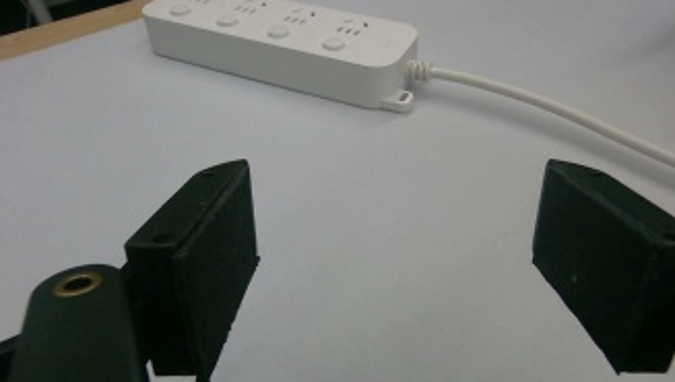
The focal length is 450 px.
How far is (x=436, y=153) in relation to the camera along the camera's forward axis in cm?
26.4

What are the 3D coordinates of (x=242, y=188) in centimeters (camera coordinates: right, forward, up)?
(-2.0, 9.9, 0.0)

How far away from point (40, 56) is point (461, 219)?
352mm

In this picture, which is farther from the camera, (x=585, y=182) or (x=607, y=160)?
(x=607, y=160)

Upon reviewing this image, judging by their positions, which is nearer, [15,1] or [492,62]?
[492,62]

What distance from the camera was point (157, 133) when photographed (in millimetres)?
291

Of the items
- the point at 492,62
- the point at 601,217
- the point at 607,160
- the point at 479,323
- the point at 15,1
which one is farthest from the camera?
the point at 15,1

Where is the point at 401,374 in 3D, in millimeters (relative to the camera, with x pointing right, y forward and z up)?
(25, 167, -70)

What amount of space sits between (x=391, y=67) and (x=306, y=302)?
0.16 m

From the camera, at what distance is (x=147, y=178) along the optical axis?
0.26 metres

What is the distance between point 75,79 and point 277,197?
20.7 centimetres

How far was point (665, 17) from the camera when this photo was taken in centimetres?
39.0

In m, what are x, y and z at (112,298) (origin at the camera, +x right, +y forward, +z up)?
(-0.034, 0.069, -0.016)

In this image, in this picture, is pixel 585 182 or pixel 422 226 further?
pixel 422 226

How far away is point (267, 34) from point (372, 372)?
23.6 cm

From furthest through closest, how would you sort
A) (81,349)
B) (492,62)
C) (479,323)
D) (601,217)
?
(492,62) → (479,323) → (601,217) → (81,349)

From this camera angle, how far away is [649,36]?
1.196 ft

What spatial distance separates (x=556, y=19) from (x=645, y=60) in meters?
0.09

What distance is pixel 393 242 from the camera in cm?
21.5

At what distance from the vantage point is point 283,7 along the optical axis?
0.35 meters

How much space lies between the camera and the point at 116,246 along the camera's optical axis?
0.22 meters

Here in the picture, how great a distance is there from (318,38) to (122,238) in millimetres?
177

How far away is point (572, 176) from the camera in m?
0.09
